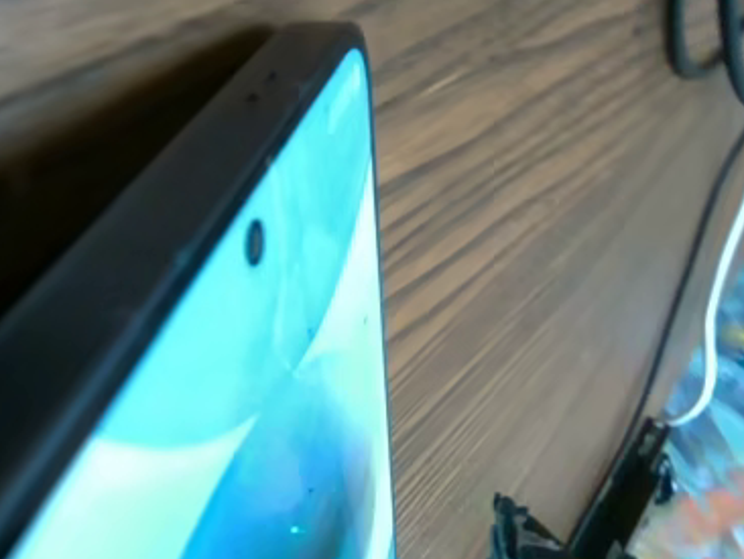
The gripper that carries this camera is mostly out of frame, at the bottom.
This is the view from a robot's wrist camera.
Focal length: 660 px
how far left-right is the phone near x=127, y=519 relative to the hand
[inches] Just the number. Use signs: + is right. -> -0.6
